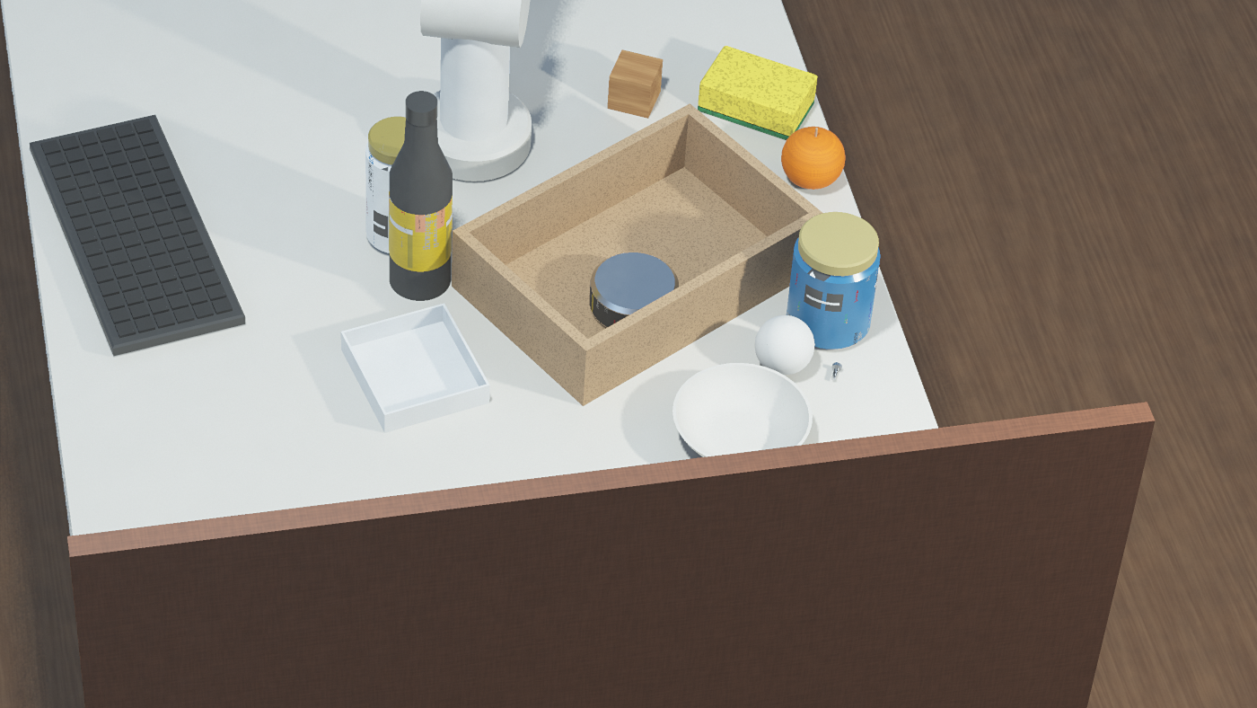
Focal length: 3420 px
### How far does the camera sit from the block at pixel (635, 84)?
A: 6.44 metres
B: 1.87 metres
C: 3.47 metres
C

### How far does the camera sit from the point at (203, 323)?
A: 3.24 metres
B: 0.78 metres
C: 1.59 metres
A

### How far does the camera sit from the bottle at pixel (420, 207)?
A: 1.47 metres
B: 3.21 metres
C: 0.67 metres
B

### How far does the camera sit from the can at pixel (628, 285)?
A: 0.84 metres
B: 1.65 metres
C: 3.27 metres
C

